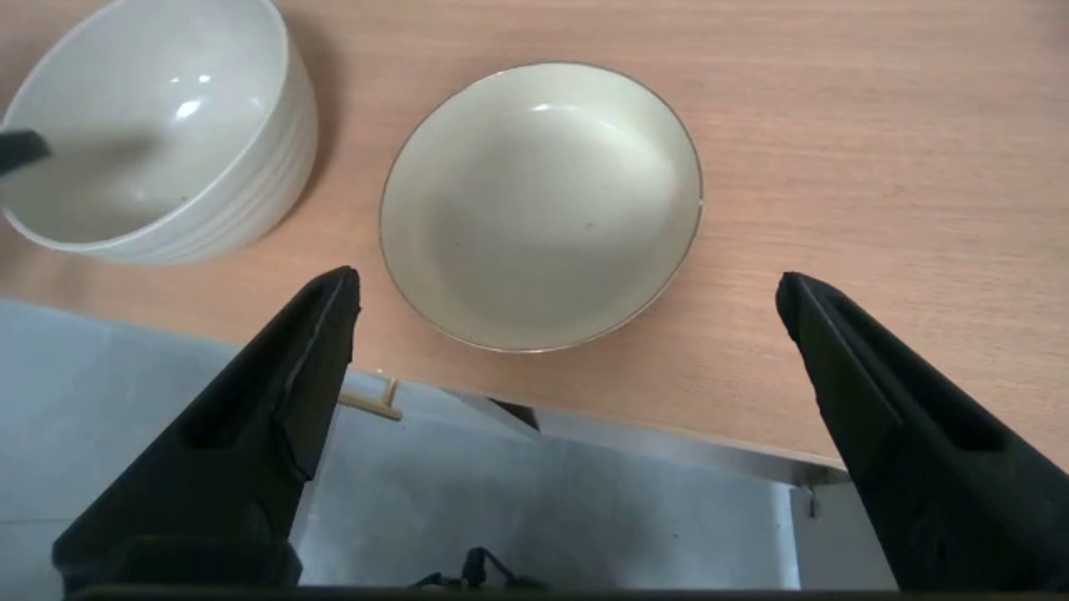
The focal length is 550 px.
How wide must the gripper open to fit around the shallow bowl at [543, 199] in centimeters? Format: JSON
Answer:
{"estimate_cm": 14.3}
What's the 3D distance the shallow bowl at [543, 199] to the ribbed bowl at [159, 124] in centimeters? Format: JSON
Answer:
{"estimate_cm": 21.3}
